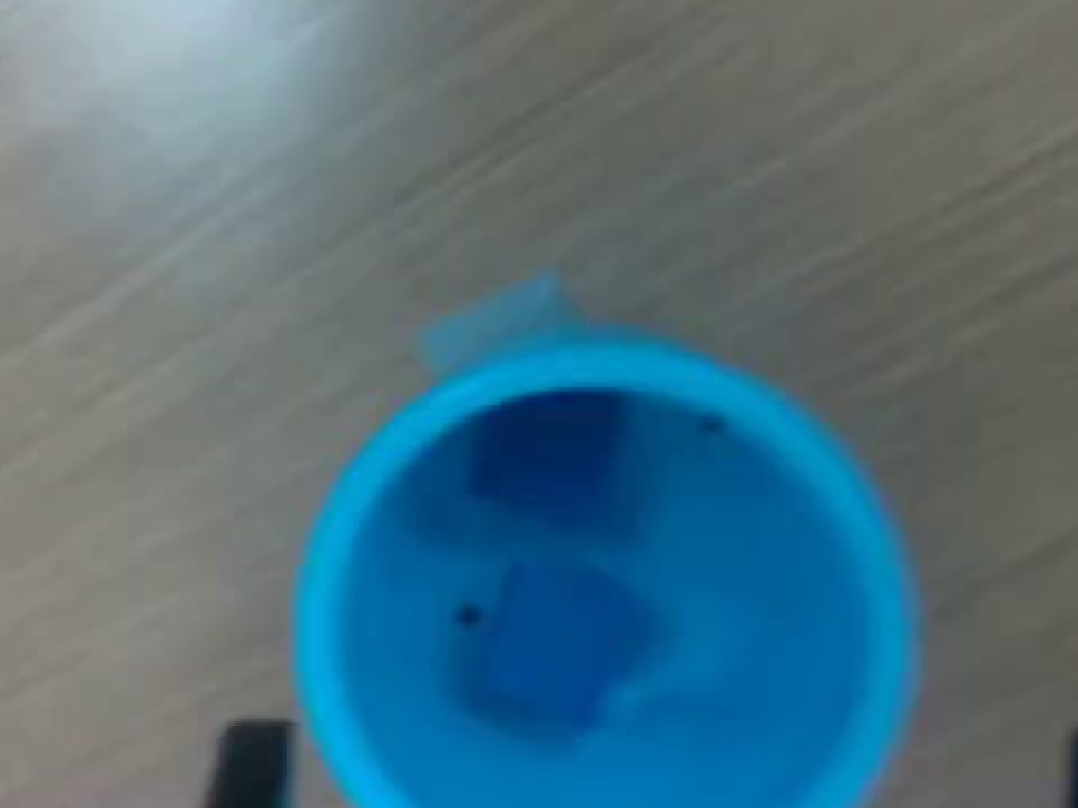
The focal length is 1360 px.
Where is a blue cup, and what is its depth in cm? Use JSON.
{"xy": [604, 582], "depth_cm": 29.4}
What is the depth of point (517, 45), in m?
0.285
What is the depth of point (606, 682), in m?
0.290
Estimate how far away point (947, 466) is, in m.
0.287
